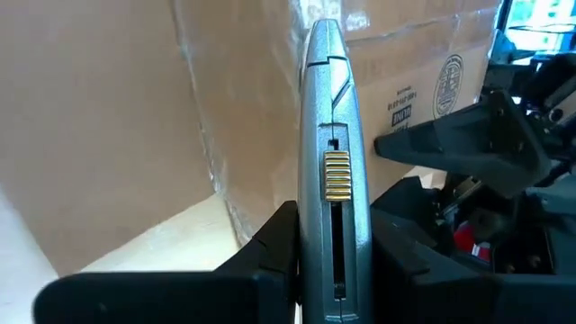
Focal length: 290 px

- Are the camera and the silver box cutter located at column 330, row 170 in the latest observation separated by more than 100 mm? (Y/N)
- N
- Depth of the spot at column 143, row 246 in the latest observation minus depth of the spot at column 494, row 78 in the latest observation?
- roughly -339 mm
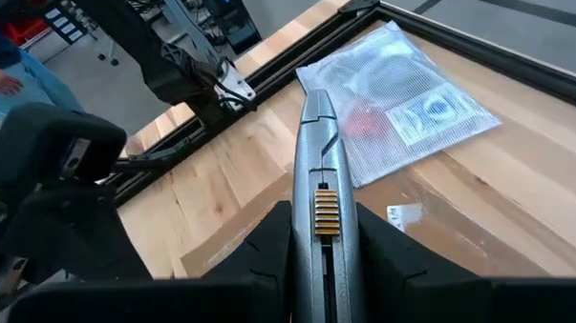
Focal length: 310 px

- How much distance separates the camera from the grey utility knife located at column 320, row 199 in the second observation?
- roughly 84 mm
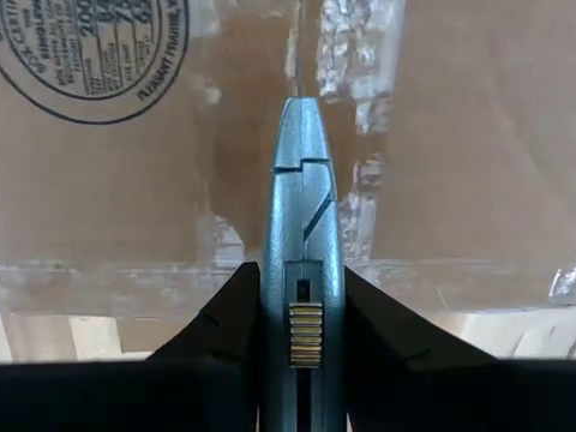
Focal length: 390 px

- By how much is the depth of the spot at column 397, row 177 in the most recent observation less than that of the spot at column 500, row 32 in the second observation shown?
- 1358 mm
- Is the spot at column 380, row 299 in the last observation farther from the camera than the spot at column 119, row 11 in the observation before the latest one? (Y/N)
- N
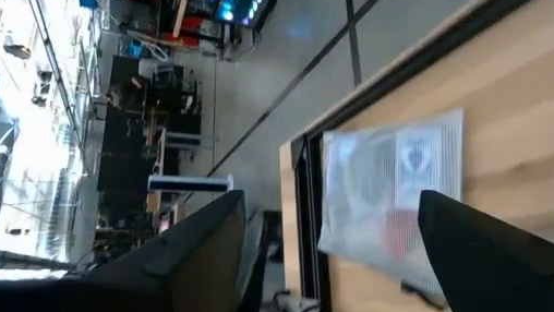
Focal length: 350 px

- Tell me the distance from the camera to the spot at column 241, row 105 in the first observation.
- roughly 167 mm
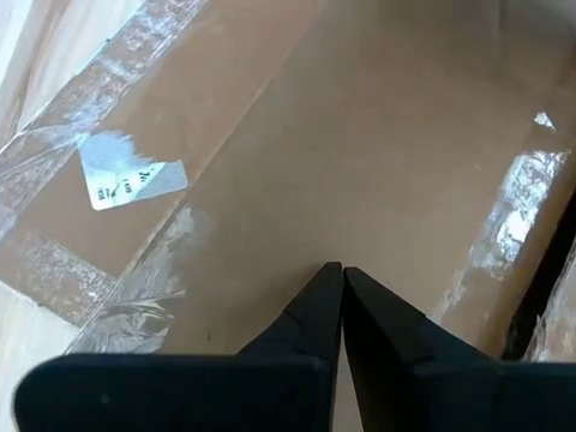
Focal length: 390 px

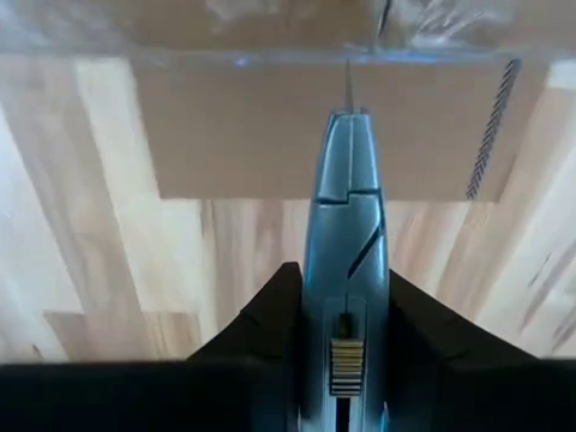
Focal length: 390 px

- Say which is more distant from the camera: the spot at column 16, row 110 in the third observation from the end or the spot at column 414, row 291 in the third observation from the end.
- the spot at column 16, row 110 in the third observation from the end
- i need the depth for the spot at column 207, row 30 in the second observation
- roughly 2607 mm
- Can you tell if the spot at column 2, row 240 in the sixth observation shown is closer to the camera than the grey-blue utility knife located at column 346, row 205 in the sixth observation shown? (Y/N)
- N
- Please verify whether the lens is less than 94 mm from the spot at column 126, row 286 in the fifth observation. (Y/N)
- N
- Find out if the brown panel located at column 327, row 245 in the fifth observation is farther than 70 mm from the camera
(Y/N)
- Y
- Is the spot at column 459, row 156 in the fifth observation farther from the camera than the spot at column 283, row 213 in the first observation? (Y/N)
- Y
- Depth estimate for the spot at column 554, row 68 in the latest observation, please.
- roughly 178 mm
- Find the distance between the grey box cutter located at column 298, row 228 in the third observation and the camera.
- roughly 81 mm
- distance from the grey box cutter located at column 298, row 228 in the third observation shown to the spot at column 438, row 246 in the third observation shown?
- roughly 70 mm
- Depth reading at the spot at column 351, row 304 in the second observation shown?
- roughly 71 mm
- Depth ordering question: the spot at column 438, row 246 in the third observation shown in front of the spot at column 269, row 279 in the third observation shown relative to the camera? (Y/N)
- N
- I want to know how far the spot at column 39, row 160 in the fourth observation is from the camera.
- roughly 4653 mm
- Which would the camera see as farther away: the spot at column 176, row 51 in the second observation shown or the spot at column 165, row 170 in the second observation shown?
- the spot at column 165, row 170 in the second observation shown
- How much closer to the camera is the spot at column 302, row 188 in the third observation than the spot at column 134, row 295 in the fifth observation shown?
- 40 mm
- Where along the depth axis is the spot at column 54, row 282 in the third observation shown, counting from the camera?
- roughly 121 mm
